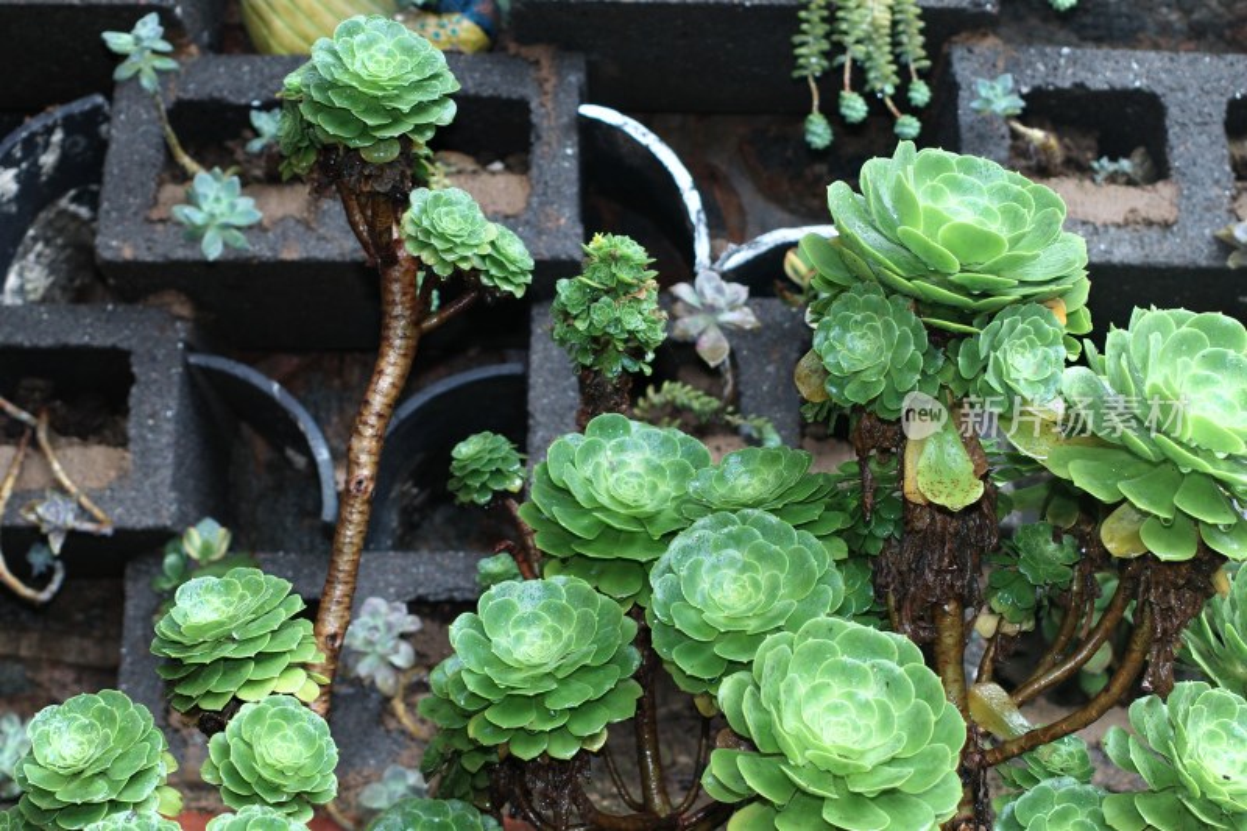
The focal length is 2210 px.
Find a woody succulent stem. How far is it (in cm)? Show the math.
Location: (370, 415)
Edges: (323, 714), (398, 205)
Apparent size = √((398 − 323)² + (714 − 205)²) = 514 px
Real size ≈ 38.9 cm
Depth = focal length × real size ÷ apparent size = 2210 × 38.9 ÷ 514 = 167.3 cm
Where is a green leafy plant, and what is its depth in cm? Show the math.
Location: (538, 669)
Edges: (421, 703), (635, 635)
Apparent size = √((635 − 421)² + (703 − 635)²) = 225 px
Real size ≈ 15.0 cm
Depth = focal length × real size ÷ apparent size = 2210 × 15.0 ÷ 225 = 147.3 cm
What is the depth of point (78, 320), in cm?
212.9
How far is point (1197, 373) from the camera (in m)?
1.402
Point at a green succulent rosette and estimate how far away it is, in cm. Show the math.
Location: (953, 239)
Edges: (831, 214), (1084, 264)
Apparent size = √((1084 − 831)² + (264 − 214)²) = 258 px
Real size ≈ 17.0 cm
Depth = focal length × real size ÷ apparent size = 2210 × 17.0 ÷ 258 = 145.6 cm
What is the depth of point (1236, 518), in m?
1.409
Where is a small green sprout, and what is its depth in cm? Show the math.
Location: (217, 212)
Edges: (208, 173), (220, 254)
Apparent size = √((220 − 208)² + (254 − 173)²) = 82 px
Real size ≈ 7.7 cm
Depth = focal length × real size ÷ apparent size = 2210 × 7.7 ÷ 82 = 207.5 cm
